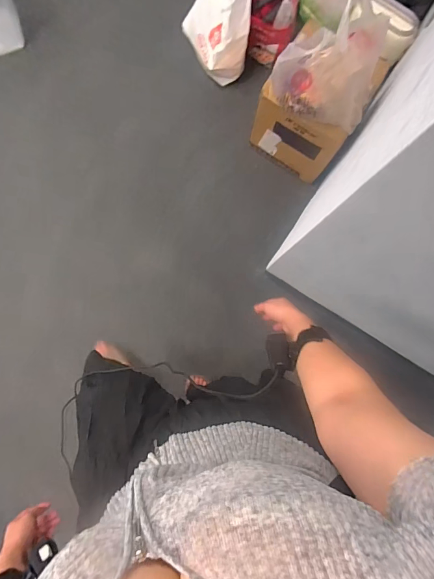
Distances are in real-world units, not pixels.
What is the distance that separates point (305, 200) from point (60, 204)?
0.991 meters

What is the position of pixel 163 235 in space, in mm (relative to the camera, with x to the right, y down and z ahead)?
(-215, -215, 1446)

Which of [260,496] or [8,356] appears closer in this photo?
[260,496]

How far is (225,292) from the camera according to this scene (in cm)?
143.4

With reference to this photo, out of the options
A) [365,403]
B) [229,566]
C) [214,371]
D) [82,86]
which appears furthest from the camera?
[82,86]

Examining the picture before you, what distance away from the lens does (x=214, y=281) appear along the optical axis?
1442 millimetres

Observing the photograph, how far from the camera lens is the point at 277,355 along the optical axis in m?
0.552

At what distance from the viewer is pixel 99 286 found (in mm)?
1445

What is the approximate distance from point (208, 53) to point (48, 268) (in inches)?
41.73

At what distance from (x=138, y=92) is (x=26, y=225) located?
0.724 meters

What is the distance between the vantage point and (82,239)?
1.479 metres

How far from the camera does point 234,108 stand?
150.4cm

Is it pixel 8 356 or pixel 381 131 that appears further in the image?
pixel 8 356

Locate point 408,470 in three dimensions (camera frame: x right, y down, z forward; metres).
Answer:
(0.140, 0.132, 0.261)

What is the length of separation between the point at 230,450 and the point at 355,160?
1.092 meters

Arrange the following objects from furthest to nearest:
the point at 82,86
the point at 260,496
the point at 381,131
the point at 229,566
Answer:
the point at 82,86 > the point at 381,131 > the point at 260,496 > the point at 229,566

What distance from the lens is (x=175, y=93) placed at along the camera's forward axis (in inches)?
59.25

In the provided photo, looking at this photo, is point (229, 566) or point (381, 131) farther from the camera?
point (381, 131)

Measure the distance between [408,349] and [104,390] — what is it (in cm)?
100.1

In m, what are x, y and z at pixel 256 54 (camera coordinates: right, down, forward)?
(0.158, -0.946, 1.473)

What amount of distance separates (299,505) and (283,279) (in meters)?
1.106

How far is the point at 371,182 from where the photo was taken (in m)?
0.565

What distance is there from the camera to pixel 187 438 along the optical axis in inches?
16.42
